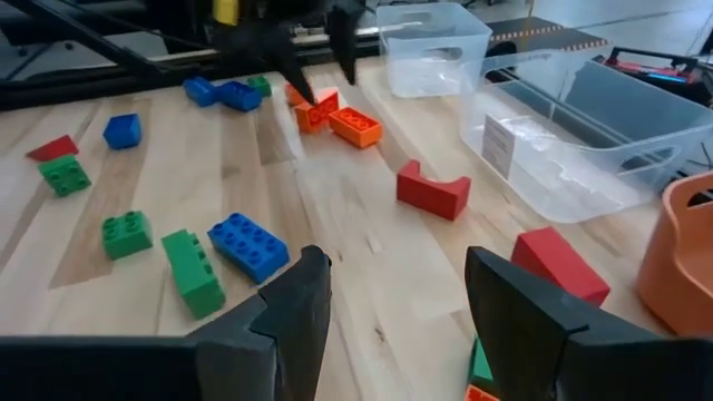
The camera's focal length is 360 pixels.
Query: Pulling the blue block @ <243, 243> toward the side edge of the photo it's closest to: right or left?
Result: Left
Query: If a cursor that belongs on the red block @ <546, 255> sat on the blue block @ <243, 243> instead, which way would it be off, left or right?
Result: Left
